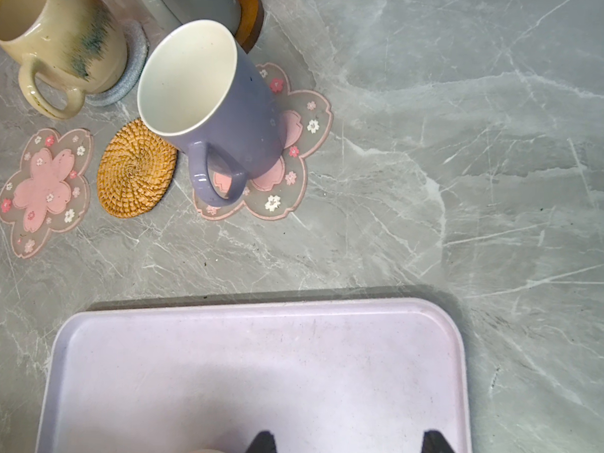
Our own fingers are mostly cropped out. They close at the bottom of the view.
**the rounded beige mug seen at 54,27 less than 97cm from the end effector fingertips
Answer yes or no.**
yes

**What is the lavender mug seen at 236,144's position relative to the fingertips, in the tool frame in centimetres?**
8.8cm to the left, 4.3cm up and 20.5cm forward

